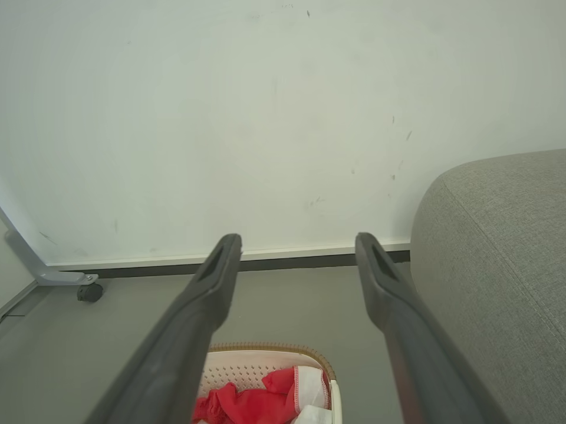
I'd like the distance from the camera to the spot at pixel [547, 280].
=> about 0.231 m
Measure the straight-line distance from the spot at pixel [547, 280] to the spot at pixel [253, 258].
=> about 0.639 m
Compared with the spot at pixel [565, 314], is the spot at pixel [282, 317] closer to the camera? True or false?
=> false
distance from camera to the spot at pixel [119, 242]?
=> about 0.846 m
